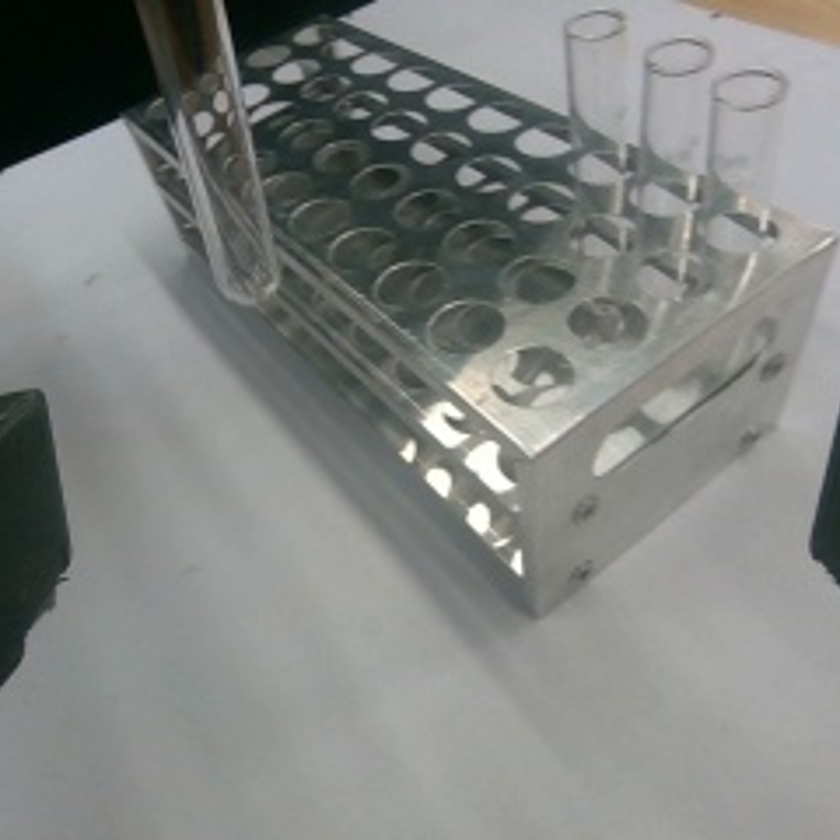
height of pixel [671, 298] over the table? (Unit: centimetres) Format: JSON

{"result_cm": 7.4}

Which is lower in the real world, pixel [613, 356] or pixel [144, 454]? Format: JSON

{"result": "pixel [144, 454]"}

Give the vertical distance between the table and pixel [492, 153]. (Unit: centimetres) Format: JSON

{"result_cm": 7.3}

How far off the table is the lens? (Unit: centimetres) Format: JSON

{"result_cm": 20.1}

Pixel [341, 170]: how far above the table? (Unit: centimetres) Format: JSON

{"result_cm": 7.2}

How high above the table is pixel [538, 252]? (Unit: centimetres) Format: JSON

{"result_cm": 7.4}

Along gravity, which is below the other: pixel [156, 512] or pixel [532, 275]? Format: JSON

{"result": "pixel [156, 512]"}

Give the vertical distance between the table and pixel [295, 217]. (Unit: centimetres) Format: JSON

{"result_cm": 7.2}

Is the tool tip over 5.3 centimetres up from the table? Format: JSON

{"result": true}

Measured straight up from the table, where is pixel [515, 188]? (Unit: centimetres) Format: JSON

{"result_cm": 7.4}

